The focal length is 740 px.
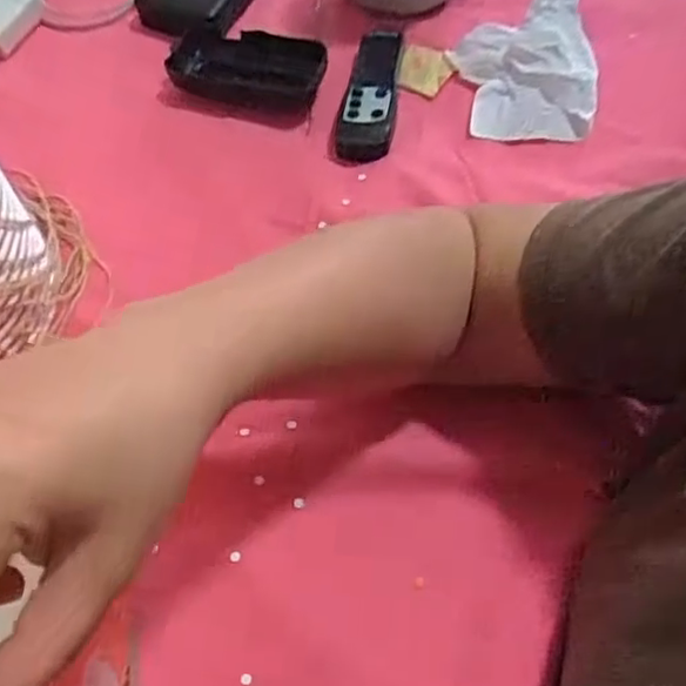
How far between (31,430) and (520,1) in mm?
548

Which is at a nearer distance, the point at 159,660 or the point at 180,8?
the point at 159,660

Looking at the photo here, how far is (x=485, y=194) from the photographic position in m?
0.492

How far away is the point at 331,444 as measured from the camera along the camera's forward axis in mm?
377

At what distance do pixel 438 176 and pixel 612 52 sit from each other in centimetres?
16.9

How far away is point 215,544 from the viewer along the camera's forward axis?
1.186 feet

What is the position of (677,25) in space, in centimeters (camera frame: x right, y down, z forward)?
(23.4, -22.2, 55.9)

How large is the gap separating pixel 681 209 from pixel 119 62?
16.73 inches

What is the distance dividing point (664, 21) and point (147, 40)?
1.235 ft

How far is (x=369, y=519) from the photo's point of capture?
37.0 centimetres

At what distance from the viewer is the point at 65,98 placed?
21.78 inches

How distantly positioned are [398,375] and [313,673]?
150mm

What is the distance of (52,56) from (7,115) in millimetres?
70

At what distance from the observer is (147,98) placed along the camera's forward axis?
1.788ft

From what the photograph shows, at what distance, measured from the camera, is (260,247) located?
1.580 feet

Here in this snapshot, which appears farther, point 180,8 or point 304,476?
point 180,8

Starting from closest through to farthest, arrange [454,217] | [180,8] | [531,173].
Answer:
[454,217] < [531,173] < [180,8]

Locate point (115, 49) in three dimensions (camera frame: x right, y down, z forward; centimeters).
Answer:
(-17.5, -22.4, 57.8)

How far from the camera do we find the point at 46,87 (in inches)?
22.17

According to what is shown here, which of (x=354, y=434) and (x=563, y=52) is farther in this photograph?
(x=563, y=52)

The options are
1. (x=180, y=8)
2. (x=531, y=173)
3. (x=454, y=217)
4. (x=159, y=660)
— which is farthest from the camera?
(x=180, y=8)

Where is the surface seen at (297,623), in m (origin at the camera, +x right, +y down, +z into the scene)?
(-0.022, 0.136, 0.349)

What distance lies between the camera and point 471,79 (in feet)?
1.752
